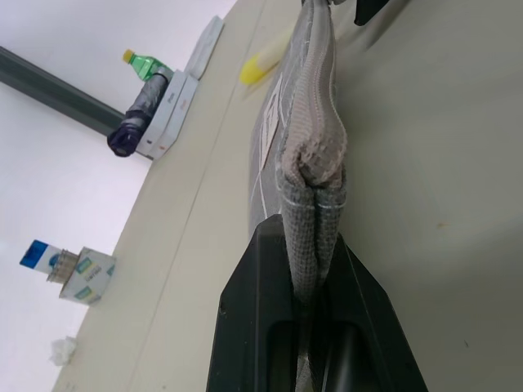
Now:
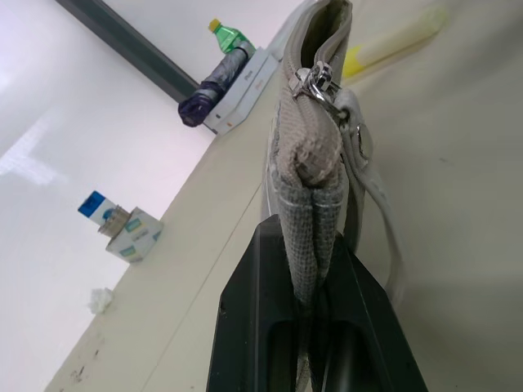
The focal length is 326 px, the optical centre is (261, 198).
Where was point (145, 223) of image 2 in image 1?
[96, 260]
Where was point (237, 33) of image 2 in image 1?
[152, 60]
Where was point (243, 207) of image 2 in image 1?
[187, 220]
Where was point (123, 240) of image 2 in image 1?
[76, 283]
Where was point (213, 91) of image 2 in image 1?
[139, 118]
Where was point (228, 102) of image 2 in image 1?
[156, 126]
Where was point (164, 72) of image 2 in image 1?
[87, 108]
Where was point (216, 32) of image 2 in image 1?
[131, 62]
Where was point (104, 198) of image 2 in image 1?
[46, 245]
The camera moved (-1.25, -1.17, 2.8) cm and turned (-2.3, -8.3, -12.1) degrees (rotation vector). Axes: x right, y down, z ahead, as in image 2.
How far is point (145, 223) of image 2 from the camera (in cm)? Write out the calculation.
Match in image 1: (96, 260)
Lens distortion: small
With the camera's turn undone = (96, 260) rotated by (2.3, 8.3, 12.1) degrees = (145, 215)
Parallax in y = 215 - 223 = -8 px, too small to triangulate
Depth by eye ≈ 56.9 cm
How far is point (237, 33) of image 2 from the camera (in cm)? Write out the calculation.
Match in image 1: (152, 60)
Lens distortion: small
With the camera's turn undone = (152, 60) rotated by (2.3, 8.3, 12.1) degrees = (232, 34)
Parallax in x = 232 - 237 = -5 px, too small to triangulate
Depth by eye ≈ 70.9 cm
